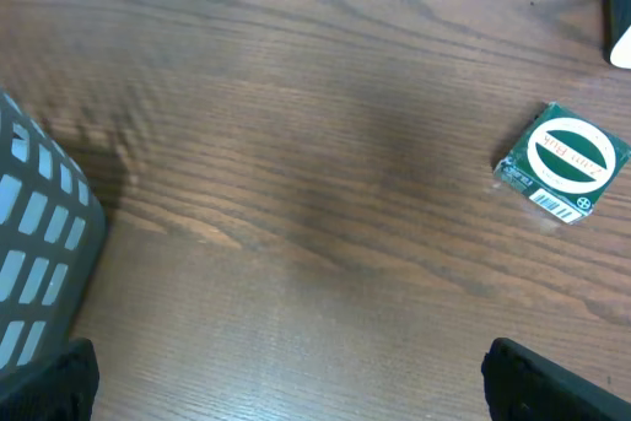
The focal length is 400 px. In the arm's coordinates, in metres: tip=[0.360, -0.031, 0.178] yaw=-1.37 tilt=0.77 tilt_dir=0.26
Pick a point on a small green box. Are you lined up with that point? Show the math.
Small green box: pixel (567, 158)
Spot straight below the gripper: (301, 355)
Gap right in the image ≈ 0.186 m
Gap up in the image ≈ 0.131 m
Image right, in the arm's axes = (cos(yaw), sin(yaw)) = (cos(-1.37), sin(-1.37)) = (0.199, -0.980)
Image up, in the arm's axes = (-sin(yaw), cos(yaw)) = (0.980, 0.199)
Move = gap right · image right + gap up · image up = 0.186 · (0.199, -0.980) + 0.131 · (0.980, 0.199) = (0.165, -0.156) m
New position = tip + move = (0.360, -0.031) + (0.165, -0.156) = (0.525, -0.187) m
Length of the move = √(0.165² + (-0.156)²) = 0.227 m
Lined up (within 0.02 m)? 0.227 ≥ 0.02, so no
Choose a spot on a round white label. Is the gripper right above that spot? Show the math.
Round white label: pixel (570, 124)
Spot straight below the gripper: (301, 355)
Gap right in the image ≈ 0.192 m
Gap up in the image ≈ 0.157 m
Image right, in the arm's axes = (cos(yaw), sin(yaw)) = (cos(-1.37), sin(-1.37)) = (0.199, -0.980)
Image up, in the arm's axes = (-sin(yaw), cos(yaw)) = (0.980, 0.199)
Move = gap right · image right + gap up · image up = 0.192 · (0.199, -0.980) + 0.157 · (0.980, 0.199) = (0.192, -0.157) m
New position = tip + move = (0.360, -0.031) + (0.192, -0.157) = (0.552, -0.188) m
Length of the move = √(0.192² + (-0.157)²) = 0.248 m
Lined up (within 0.02 m)? 0.248 ≥ 0.02, so no
